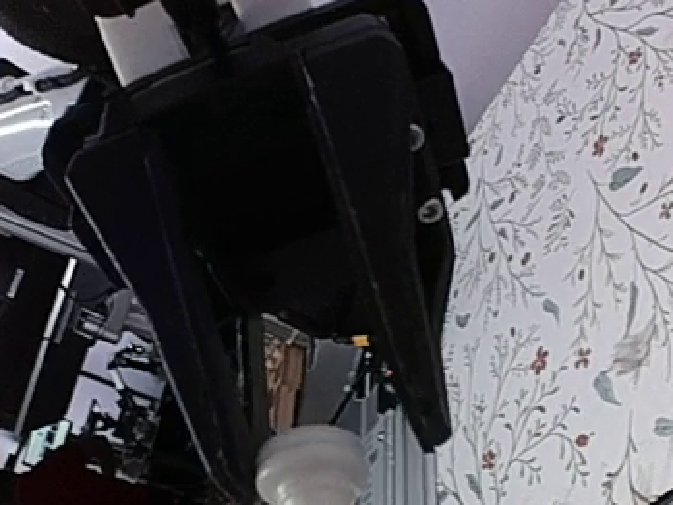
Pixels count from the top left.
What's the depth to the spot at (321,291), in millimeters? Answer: 174 millimeters
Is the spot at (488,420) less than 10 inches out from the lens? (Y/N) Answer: N
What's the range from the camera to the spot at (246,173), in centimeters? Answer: 15.2 centimeters
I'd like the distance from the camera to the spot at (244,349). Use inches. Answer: 6.0 inches
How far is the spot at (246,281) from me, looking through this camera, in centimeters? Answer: 16.9 centimeters
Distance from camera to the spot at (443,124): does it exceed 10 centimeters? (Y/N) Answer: Y
